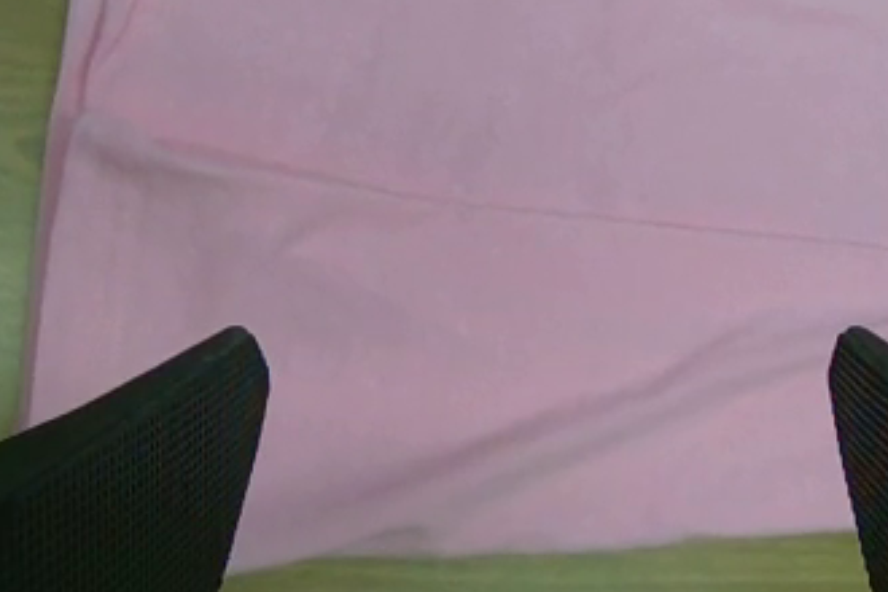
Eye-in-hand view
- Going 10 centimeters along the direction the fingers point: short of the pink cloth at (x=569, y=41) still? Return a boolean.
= true
